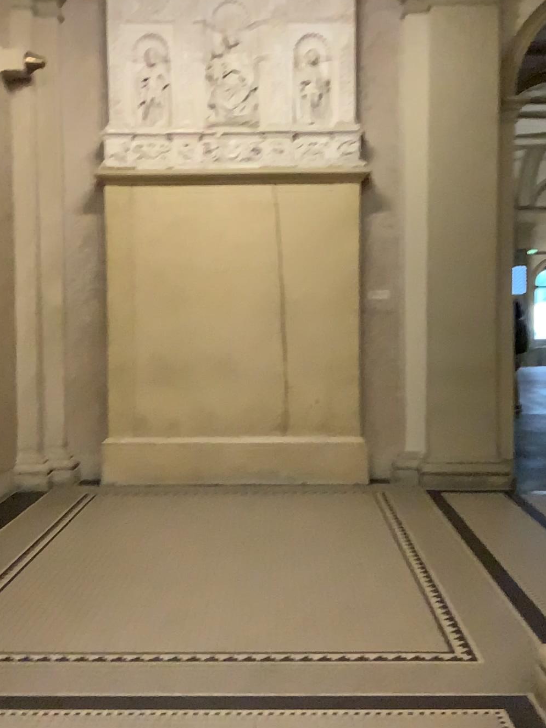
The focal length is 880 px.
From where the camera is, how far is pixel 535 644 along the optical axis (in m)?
3.62

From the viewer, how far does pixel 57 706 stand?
3.33m

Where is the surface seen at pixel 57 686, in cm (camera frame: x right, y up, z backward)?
(-85, -127, -350)

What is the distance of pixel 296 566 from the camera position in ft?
16.4

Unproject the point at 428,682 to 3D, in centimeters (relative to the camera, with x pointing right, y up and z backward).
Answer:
(61, -124, -347)

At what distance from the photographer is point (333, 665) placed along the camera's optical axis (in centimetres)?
365

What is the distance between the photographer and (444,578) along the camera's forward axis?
470 cm

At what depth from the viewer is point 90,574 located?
15.9ft

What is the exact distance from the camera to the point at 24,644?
3903mm

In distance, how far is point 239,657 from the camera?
3.76m

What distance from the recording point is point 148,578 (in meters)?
4.79
